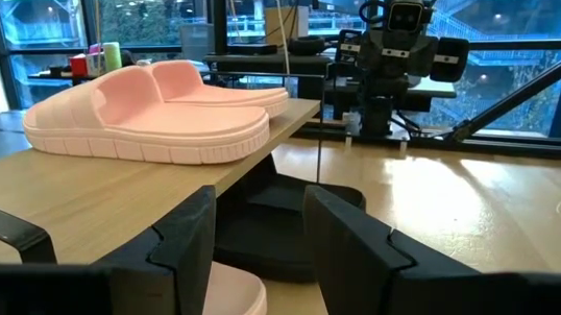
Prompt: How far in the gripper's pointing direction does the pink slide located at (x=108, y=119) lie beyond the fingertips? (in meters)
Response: 0.183 m

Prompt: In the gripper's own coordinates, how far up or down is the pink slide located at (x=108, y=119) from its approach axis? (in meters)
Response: 0.026 m down

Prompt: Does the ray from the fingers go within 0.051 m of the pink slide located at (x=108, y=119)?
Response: no

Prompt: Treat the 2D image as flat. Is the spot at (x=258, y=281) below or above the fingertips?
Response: below

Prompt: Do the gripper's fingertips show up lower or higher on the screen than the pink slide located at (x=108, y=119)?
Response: lower

